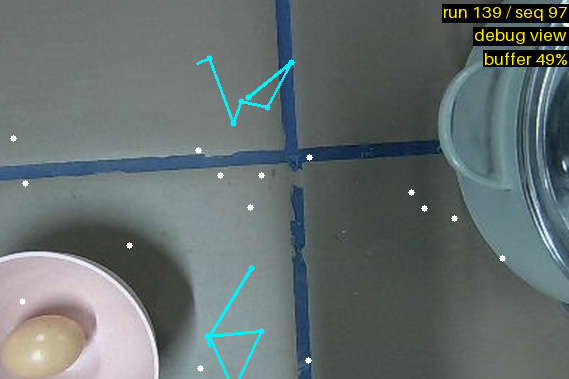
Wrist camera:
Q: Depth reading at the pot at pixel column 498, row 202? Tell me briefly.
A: 398 mm or so.
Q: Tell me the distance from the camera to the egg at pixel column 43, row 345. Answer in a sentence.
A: Its depth is about 470 mm.
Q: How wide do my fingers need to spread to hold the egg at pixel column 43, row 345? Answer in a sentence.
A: My estimate is 57 mm.
